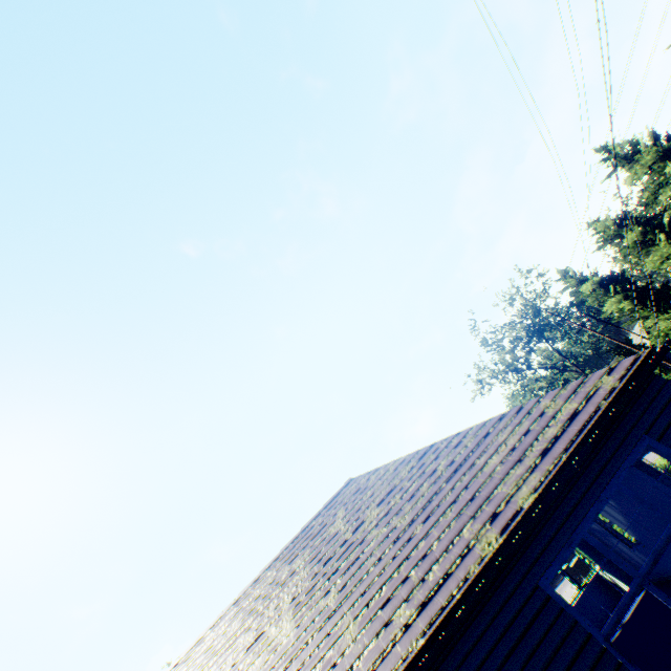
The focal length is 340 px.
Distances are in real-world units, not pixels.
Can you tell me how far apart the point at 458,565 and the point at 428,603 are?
0.69m

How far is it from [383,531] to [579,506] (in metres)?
3.88

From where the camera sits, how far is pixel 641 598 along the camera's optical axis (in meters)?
10.8

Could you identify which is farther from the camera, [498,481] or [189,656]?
[189,656]

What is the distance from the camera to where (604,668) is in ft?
13.3

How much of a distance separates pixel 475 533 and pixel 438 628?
56.0 inches

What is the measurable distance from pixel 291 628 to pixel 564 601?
5257mm

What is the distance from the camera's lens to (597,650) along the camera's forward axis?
4.16 m

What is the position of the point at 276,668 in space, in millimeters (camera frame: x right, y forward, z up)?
(-1106, 6262, -6213)

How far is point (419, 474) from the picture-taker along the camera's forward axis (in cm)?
816

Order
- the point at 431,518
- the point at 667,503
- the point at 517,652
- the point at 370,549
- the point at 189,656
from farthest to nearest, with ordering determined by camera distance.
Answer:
the point at 189,656
the point at 667,503
the point at 370,549
the point at 431,518
the point at 517,652

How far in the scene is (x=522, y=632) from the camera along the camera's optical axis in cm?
445

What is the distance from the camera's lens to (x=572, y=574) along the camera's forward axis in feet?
62.5

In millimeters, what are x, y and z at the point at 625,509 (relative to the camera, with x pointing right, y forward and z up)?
(7878, 9117, -4715)

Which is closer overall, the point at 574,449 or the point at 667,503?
the point at 574,449

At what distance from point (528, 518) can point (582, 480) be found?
3.58 ft

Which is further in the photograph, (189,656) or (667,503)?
(189,656)

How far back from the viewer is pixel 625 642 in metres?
9.75

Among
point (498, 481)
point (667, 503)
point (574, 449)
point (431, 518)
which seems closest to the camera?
point (574, 449)

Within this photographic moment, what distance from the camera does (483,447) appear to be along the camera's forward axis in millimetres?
7109

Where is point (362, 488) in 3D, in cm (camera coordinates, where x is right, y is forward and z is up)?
(80, 1002, -455)

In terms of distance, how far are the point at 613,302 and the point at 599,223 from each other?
6.67 metres

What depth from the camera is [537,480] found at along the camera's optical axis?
5297 mm
